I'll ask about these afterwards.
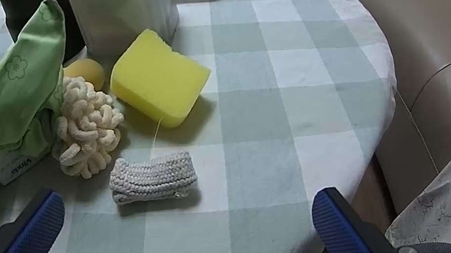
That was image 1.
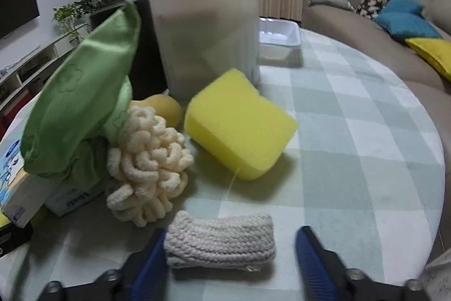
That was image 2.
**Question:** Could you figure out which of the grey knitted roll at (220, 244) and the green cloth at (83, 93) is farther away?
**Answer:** grey knitted roll

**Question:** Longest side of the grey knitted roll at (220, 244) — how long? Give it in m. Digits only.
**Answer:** 0.052

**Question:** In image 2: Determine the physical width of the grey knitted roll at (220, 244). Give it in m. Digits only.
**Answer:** 0.025

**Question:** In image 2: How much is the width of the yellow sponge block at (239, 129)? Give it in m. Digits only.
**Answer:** 0.065

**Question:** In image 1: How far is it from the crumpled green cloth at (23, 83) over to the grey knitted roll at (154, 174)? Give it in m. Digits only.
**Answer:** 0.095

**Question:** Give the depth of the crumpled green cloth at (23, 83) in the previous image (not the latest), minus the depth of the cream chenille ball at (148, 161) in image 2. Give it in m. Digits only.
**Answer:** 0.051

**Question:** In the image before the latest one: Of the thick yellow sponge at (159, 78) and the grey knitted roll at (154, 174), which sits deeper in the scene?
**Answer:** thick yellow sponge

